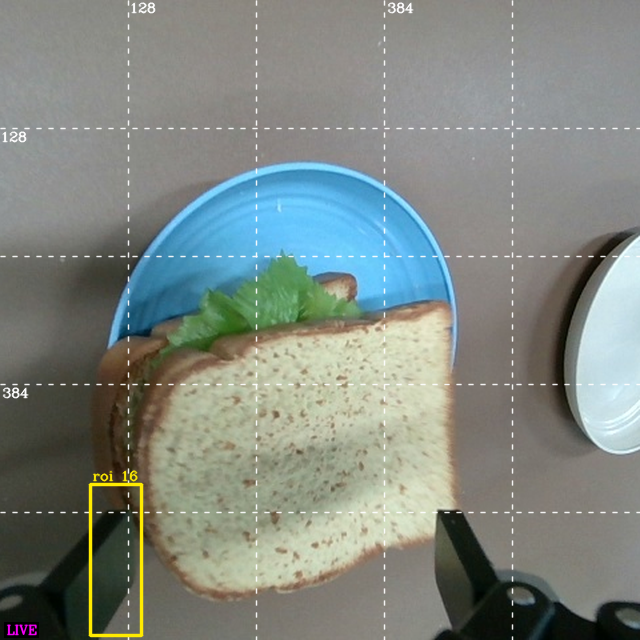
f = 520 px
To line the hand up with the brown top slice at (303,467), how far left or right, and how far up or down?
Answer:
0.4 cm to the right / 0.1 cm up.
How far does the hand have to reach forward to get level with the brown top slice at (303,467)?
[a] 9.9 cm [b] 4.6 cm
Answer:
b
